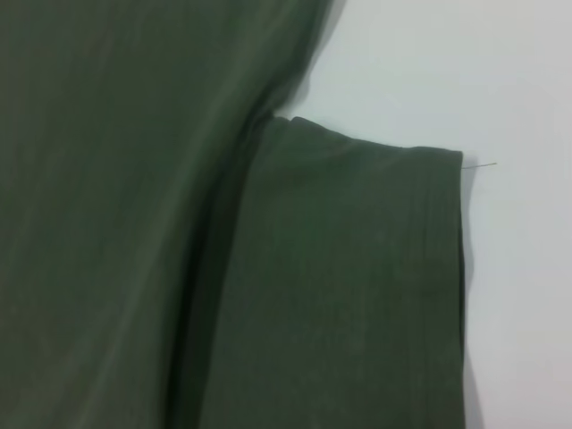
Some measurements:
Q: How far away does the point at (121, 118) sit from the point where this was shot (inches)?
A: 11.3 inches, roughly.
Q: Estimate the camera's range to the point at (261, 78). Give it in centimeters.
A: Maybe 28.4 centimeters.
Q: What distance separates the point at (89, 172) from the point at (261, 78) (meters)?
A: Straight line: 0.100 meters.
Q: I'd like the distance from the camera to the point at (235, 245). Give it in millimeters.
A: Looks like 246 millimeters.
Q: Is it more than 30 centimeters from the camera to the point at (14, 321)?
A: No.
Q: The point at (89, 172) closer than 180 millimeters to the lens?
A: No.
